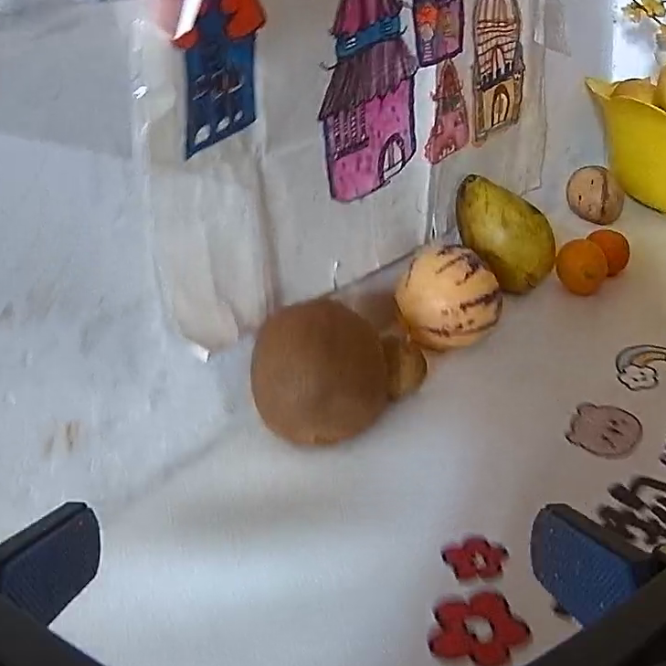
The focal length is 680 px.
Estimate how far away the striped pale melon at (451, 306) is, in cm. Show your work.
Real size ≈ 5.0 cm
Opposite edges: (414, 259), (478, 339)
Size in pixels = √((478 - 414)² + (339 - 259)²) = 102 px
Depth = focal length · real size / size in pixels = 680 · 5.0 / 102 = 33.3 cm
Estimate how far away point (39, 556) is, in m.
0.101
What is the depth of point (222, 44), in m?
0.220
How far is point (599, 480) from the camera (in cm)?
24.4
